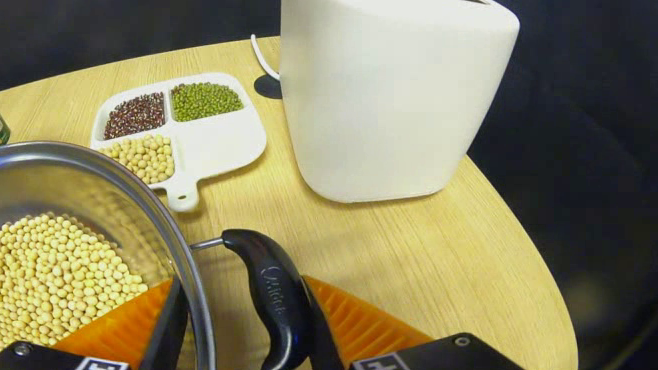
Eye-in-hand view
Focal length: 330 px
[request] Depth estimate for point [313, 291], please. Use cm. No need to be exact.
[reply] 13 cm
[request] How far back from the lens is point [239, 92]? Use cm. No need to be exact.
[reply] 29 cm
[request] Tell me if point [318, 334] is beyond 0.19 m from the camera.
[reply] no
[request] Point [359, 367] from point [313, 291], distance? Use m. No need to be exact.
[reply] 0.06 m
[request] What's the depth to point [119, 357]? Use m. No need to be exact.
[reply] 0.07 m
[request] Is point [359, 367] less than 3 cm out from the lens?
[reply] no
